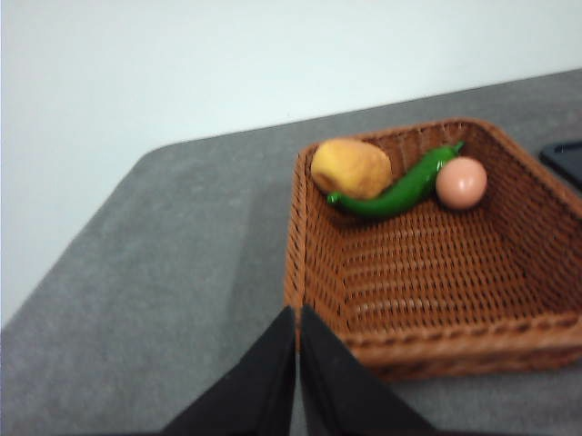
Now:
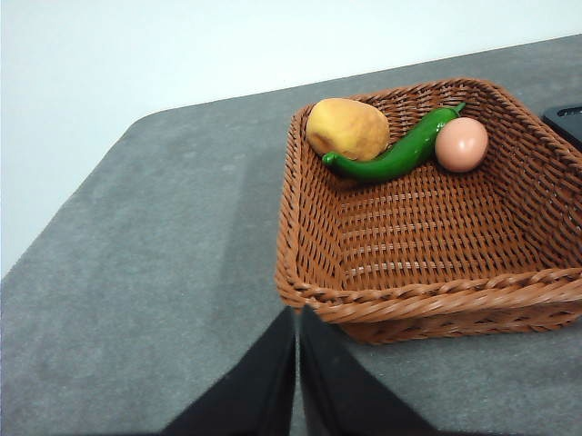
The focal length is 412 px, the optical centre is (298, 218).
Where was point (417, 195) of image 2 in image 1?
[419, 233]
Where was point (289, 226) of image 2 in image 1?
[296, 268]
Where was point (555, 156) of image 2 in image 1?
[551, 199]
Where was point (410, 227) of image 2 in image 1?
[413, 265]
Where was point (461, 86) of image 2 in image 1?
[460, 126]
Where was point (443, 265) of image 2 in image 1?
[446, 304]
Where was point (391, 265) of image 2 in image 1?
[395, 304]
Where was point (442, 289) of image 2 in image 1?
[445, 334]
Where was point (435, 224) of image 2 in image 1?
[437, 262]
